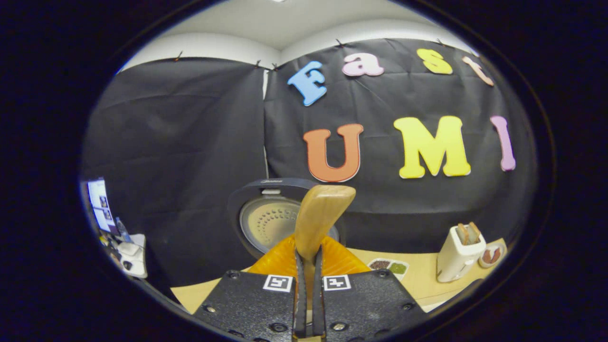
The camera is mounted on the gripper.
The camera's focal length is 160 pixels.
Where along the depth axis is the point at 410,206, counting from the camera? Spell it out.
=> Fifty-four centimetres.
For my depth test, please say which of the point at 279,107 and the point at 399,80 is the farther object.
=> The point at 279,107.
need distance the point at 379,156 to the point at 235,188
Spell it out.
=> Eighty-two centimetres.
how far away is the point at 223,157 from the camera in this shot
Spell it out.
=> Eighty-three centimetres.
Of the point at 379,156 and the point at 235,188, which is a longer way from the camera?
=> The point at 235,188.
Measure how far the point at 279,107 and the point at 399,80 are from each other. Spell it out.
=> Seventy-one centimetres.
Give me the direct distance from the point at 410,206 to the point at 223,157. Spell it out.
=> One hundred four centimetres.
